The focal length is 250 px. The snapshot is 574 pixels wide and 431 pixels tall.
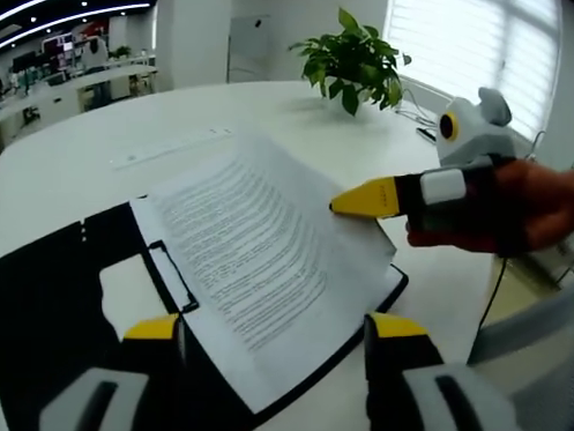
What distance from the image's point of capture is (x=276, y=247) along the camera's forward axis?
0.865 ft

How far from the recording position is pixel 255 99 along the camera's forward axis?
80.7 cm

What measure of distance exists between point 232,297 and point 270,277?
4.3 centimetres

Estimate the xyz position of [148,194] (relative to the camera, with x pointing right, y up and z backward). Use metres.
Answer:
(-0.198, 0.029, -0.308)

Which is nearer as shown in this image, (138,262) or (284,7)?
(138,262)

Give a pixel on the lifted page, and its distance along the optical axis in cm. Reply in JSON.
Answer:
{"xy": [250, 230], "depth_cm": 27.7}

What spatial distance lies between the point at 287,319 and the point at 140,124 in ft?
2.039

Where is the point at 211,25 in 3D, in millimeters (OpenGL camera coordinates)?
(-833, 2170, -2067)

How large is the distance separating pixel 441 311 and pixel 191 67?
2.988m

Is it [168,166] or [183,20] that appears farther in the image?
[183,20]

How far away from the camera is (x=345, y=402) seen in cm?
15.3

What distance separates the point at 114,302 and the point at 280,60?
124.95 inches

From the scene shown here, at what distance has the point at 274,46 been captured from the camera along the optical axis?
8.451ft

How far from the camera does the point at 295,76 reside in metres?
2.612

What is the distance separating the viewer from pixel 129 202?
11.68 inches

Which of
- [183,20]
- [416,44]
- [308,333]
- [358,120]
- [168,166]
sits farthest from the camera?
[183,20]

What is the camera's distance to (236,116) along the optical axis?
0.633 meters

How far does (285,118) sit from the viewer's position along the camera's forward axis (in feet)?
2.182
